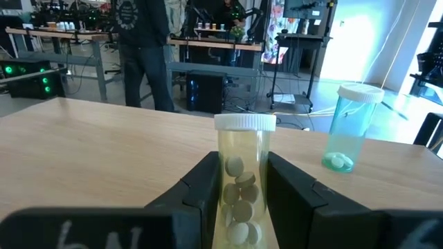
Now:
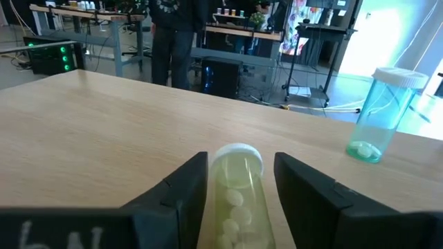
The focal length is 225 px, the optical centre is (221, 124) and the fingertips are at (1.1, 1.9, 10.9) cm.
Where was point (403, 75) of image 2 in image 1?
[362, 91]
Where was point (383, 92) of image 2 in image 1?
[349, 104]
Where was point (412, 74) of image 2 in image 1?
[371, 89]
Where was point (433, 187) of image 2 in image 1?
[400, 191]
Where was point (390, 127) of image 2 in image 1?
[358, 136]
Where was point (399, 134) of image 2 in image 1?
[368, 141]
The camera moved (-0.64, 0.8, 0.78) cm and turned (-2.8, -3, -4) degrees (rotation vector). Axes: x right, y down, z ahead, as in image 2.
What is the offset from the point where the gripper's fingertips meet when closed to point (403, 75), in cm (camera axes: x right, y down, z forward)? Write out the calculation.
Match in image 1: (362, 91)
Lens distortion: small
Without the rotation = (362, 91) rotated by (2.8, 3, 4) degrees = (383, 89)
Shift in x = 383 − 403 = -20 px
Pixels from centre = 383 − 221 = 162 px
Depth = (focal length × move right − pixels from centre × move ahead) / shift = (225 × (-0.64) − 162 × 0.78) / (-20) = (-144 − 126.36) / (-20) = -270.36 / (-20) = 13.5 cm
Right of the camera ≈ 11.1 cm
Down from the camera ≈ -3.0 cm
Offset = (right, down, depth) − fingertips = (11.1, -3.0, 13.5) − (1.1, 1.9, 10.9) = (10.0, -4.9, 2.6) cm
Between the fingers? no
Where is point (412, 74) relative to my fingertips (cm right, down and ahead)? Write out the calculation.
Match in image 1: (371, 89)
Lens distortion: small
Without the rotation = (371, 89) rotated by (2.8, 3, 4) degrees = (393, 88)
Shift in x = 393 − 412 = -19 px
Pixels from centre = 393 − 221 = 172 px
Depth = (focal length × move right − pixels from centre × move ahead) / shift = (225 × (-0.64) − 172 × 0.78) / (-19) = (-144 − 134.16) / (-19) = -278.16 / (-19) = 14.6 cm
Right of the camera ≈ 12.6 cm
Down from the camera ≈ -3.3 cm
Offset = (right, down, depth) − fingertips = (12.6, -3.3, 14.6) − (1.1, 1.9, 10.9) = (11.5, -5.2, 3.7) cm
Between the fingers? no
